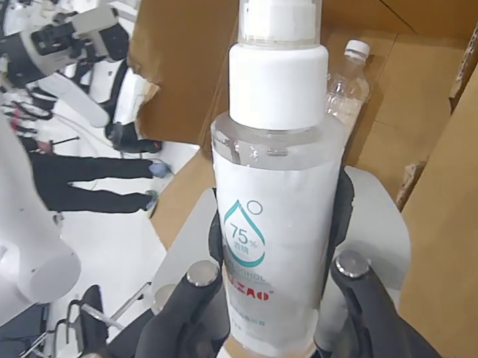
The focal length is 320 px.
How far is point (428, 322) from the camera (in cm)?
15.3
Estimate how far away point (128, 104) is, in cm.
214.3
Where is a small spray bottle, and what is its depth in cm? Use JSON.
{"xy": [276, 145], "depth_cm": 8.7}
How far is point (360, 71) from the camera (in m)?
0.422
